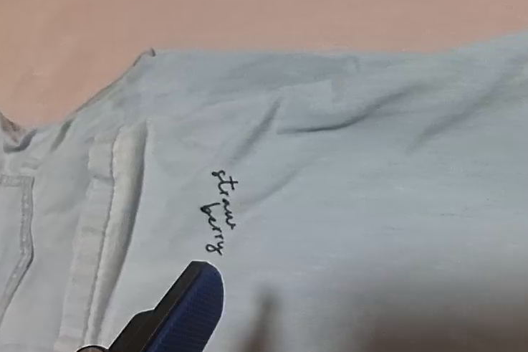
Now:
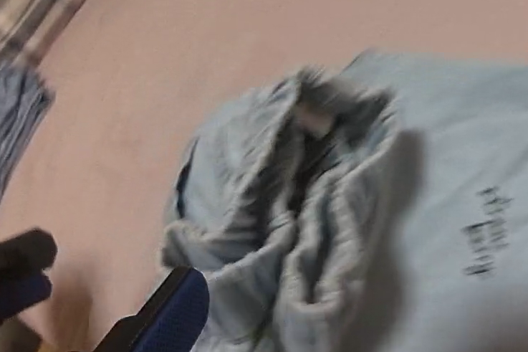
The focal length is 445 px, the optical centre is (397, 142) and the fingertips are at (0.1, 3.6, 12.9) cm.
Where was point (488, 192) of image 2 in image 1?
[217, 175]
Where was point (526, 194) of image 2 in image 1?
[253, 175]
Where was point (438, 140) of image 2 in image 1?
[188, 126]
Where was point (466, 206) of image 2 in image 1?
[202, 189]
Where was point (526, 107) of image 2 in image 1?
[262, 92]
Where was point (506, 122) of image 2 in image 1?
[240, 106]
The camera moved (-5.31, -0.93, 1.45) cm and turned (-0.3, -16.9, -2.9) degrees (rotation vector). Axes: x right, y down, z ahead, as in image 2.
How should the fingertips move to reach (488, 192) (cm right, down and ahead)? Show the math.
Match in image 1: (217, 175)
Lens distortion: too large to triangulate
Estimated depth ≈ 16.5 cm
Right of the camera = (x - centre x) × depth / focal length = (488 - 397) × 16.5 / 445 = 3.4 cm
Down from the camera = (y - centre y) × depth / focal length = (192 - 142) × 16.5 / 445 = 1.9 cm
Offset = (right, down, depth) - fingertips = (3.4, 1.9, 16.5) - (0.1, 3.6, 12.9) = (3.3, -1.7, 3.6) cm
Between the fingers? no
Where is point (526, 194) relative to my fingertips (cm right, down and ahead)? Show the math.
Match in image 1: (253, 175)
Lens distortion: small
With the camera's turn undone = (253, 175) rotated by (0.3, 16.9, 2.9) degrees = (388, 167)
Shift in x = 388 - 526 = -138 px
Pixels from centre = 388 - 397 = -9 px
Depth = (focal length × move right - pixels from centre × move ahead) / shift = (445 × (-5.31) - (-9) × 1.45) / (-138) = (-2362.95 - (-13.05)) / (-138) = -2349.9 / (-138) = 17.0 cm
Right of the camera ≈ 5.1 cm
Down from the camera ≈ 2.1 cm
Offset = (right, down, depth) - fingertips = (5.1, 2.1, 17.0) - (0.1, 3.6, 12.9) = (5.0, -1.5, 4.1) cm
Between the fingers? no
